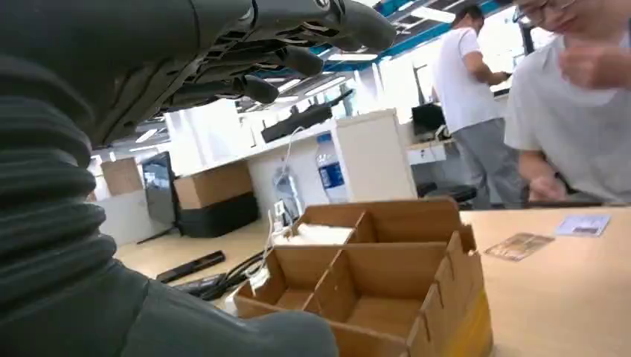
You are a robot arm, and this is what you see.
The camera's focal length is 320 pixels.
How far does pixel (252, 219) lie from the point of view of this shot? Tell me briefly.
I'd say 45 in.
